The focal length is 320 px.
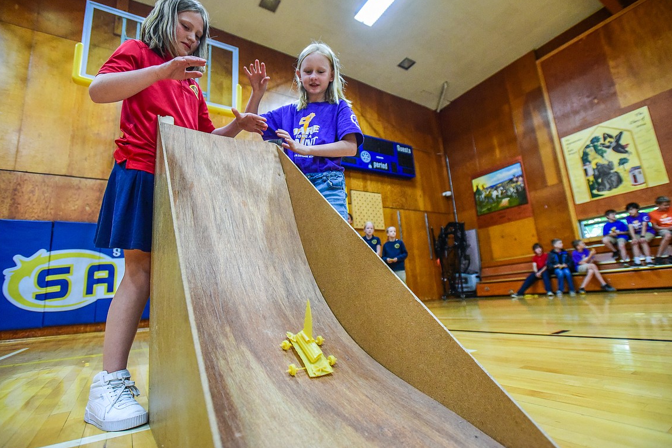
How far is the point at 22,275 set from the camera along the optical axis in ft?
9.35

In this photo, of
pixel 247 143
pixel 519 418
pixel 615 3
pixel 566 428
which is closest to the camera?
pixel 519 418

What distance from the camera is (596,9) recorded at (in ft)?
14.2

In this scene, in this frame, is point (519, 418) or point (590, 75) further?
point (590, 75)

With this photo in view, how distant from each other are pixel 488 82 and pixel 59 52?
6092 millimetres

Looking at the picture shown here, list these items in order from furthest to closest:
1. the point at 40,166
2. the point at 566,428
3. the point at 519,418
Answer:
the point at 40,166
the point at 566,428
the point at 519,418

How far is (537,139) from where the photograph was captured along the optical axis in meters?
4.91

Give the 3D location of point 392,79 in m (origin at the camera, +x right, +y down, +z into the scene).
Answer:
(0.99, -2.52, 5.53)

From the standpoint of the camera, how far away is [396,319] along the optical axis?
0.56m

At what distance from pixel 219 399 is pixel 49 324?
3.51m

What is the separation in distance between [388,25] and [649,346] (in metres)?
4.65

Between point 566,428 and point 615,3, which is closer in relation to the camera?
point 566,428

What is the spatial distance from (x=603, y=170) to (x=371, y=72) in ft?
12.0

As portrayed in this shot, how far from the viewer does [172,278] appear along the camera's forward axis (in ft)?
1.53

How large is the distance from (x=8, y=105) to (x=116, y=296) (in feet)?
12.2

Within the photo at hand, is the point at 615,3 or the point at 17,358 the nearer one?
the point at 17,358

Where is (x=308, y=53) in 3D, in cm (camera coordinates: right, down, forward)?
(-9, -59, 110)

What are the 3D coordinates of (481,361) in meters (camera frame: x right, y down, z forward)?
(0.48, 0.45, 1.04)

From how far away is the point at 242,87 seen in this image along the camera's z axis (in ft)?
13.7

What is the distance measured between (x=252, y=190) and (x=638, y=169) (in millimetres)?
5082

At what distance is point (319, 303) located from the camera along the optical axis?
27.9 inches

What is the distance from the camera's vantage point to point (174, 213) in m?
0.50

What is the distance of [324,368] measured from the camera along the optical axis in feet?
1.71
